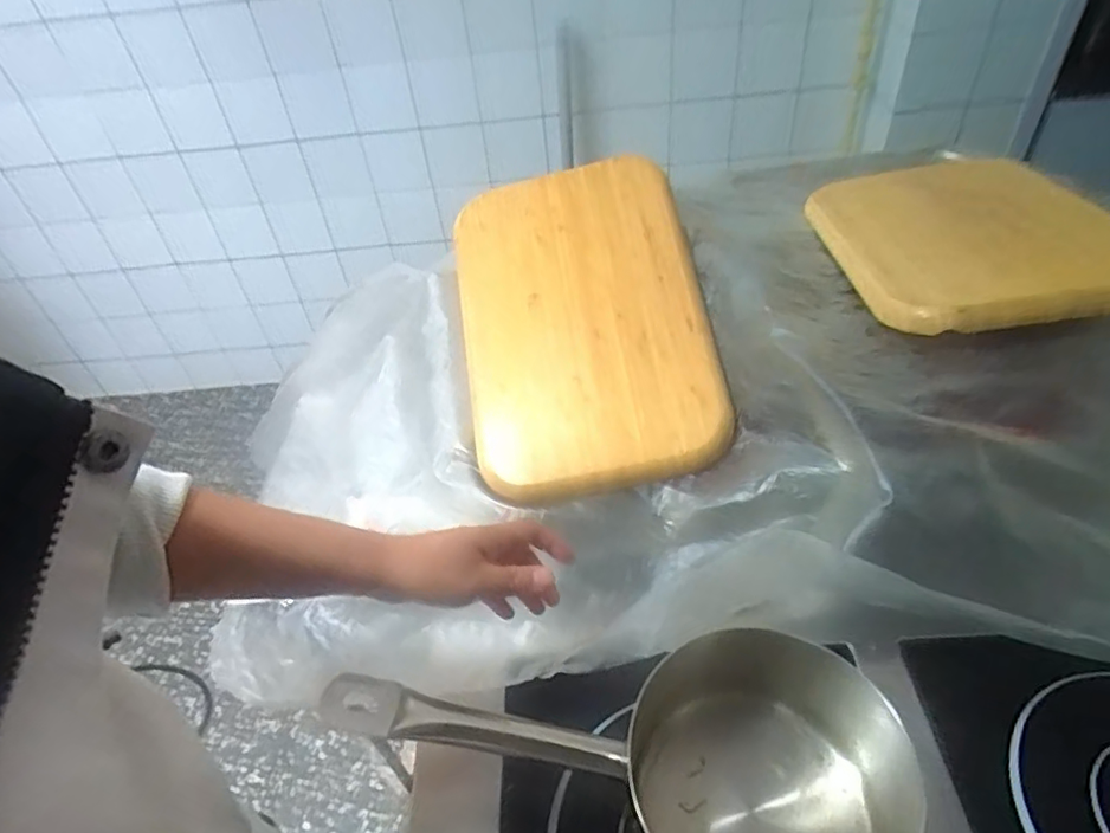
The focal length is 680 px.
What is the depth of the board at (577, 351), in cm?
67.9
